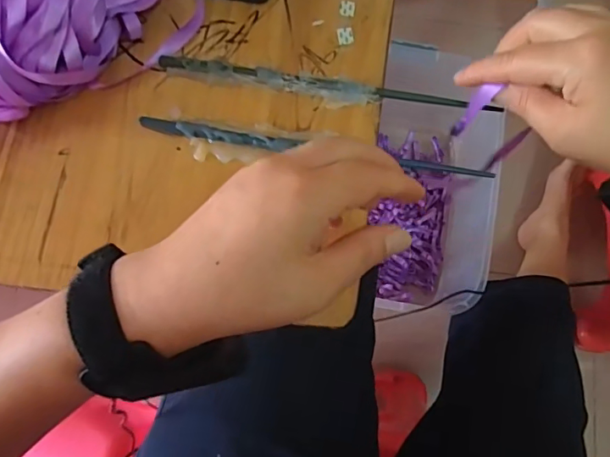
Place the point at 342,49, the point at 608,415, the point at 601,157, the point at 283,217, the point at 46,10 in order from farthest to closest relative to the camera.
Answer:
the point at 608,415
the point at 342,49
the point at 46,10
the point at 601,157
the point at 283,217

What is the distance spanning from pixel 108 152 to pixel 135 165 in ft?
0.069

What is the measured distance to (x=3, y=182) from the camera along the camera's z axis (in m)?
0.343

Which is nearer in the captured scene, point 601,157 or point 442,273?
point 601,157

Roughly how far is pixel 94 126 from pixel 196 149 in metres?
0.072

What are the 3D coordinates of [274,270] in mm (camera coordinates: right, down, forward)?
(-13, 19, 221)

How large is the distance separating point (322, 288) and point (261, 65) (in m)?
0.187

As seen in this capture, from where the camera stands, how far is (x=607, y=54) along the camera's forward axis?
9.60 inches

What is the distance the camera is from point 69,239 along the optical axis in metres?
0.329

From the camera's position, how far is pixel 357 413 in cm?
46.2

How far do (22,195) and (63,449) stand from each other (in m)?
0.515

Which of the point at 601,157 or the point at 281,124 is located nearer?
the point at 601,157

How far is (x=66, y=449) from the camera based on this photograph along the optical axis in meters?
0.709

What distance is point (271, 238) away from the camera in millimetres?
219

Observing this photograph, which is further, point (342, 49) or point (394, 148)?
point (394, 148)

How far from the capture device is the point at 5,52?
0.313 m

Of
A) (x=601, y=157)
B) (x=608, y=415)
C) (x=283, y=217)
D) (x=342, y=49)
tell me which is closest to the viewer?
(x=283, y=217)

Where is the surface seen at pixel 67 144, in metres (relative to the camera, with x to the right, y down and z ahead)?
(-0.159, -0.057, 0.347)

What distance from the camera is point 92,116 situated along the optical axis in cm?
35.2

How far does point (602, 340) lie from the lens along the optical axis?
35.27 inches

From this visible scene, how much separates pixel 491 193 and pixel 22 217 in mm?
692

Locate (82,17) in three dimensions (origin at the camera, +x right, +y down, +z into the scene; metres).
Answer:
(-0.138, -0.132, 0.321)

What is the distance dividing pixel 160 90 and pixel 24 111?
0.088 m
